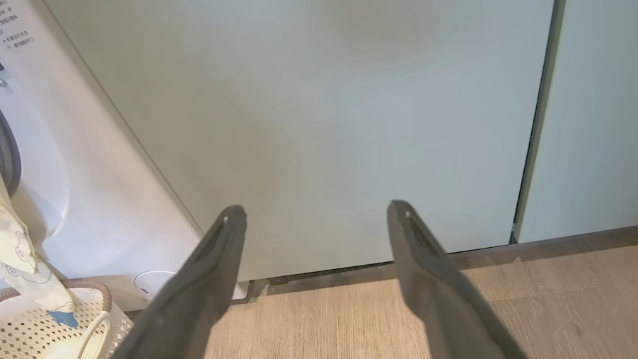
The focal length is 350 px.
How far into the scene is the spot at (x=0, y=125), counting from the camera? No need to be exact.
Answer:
369mm.
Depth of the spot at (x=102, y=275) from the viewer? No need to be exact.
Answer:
537mm.
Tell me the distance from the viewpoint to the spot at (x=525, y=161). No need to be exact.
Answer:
393mm.
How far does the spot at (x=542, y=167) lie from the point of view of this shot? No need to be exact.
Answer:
400mm.
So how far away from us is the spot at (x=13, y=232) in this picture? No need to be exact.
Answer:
449mm.
